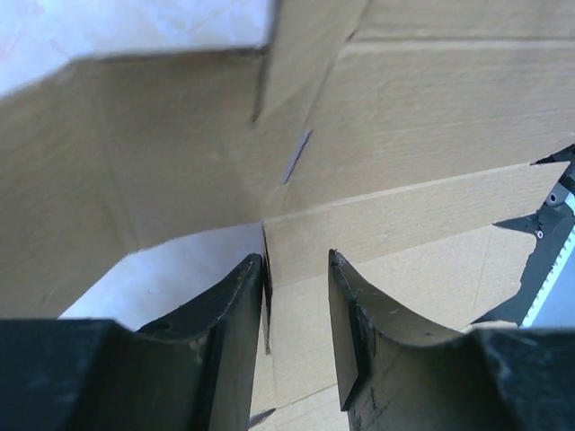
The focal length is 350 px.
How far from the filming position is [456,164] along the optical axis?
172mm

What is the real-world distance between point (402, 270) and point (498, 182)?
7.8 centimetres

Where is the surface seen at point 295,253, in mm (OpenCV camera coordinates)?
(1, 18, 173)

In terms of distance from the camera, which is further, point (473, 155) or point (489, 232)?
point (489, 232)

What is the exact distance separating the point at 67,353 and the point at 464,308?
0.944ft

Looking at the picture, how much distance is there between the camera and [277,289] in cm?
18.2

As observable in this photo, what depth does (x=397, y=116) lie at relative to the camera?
0.115 metres

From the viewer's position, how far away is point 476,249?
247 millimetres

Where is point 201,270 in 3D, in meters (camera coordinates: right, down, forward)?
(-0.055, 0.033, 0.215)

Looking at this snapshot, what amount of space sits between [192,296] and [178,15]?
6.92 inches

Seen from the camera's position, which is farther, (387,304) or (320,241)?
(320,241)

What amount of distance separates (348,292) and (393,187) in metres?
0.084

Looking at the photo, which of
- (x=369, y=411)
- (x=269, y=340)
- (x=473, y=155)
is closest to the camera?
(x=369, y=411)

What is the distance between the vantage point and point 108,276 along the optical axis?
195mm

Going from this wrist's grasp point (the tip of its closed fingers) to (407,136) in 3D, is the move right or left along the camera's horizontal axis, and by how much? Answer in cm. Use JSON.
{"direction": "right", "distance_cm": 4.2}

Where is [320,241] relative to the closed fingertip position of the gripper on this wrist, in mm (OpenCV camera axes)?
(13, -7, 25)

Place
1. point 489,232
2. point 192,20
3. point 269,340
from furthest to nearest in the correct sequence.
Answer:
point 489,232 > point 192,20 > point 269,340

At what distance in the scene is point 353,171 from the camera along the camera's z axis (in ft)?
0.459

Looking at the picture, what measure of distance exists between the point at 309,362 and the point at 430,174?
132 mm

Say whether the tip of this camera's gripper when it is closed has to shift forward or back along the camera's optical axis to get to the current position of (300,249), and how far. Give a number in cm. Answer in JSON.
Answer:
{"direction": "forward", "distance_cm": 2.3}

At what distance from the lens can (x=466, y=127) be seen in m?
0.139

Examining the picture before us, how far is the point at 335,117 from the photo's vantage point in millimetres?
105

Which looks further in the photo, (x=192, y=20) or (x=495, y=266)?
(x=495, y=266)

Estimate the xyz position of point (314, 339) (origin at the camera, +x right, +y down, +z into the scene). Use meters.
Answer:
(0.013, 0.074, 0.210)

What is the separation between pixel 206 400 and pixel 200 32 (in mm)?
224

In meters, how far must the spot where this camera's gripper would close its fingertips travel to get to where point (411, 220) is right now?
0.083

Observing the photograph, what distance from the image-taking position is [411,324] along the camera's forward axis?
0.074 meters
